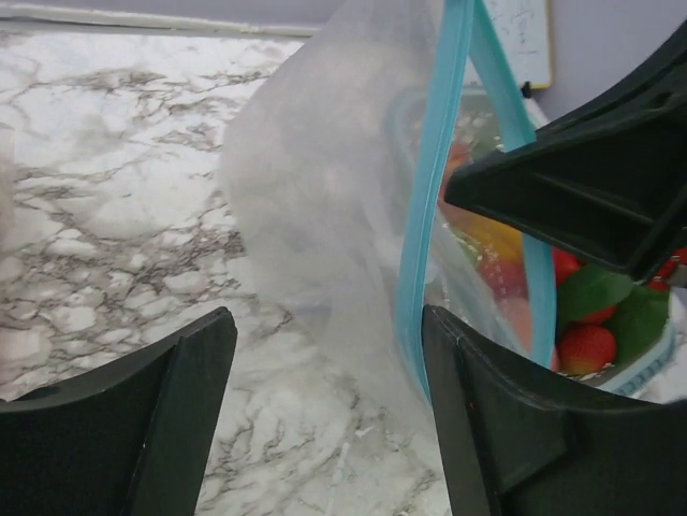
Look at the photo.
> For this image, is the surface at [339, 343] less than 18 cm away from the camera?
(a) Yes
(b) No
b
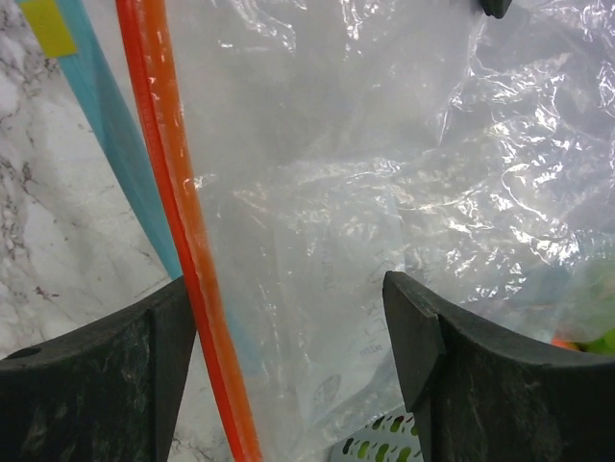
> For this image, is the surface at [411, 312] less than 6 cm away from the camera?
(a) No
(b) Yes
a
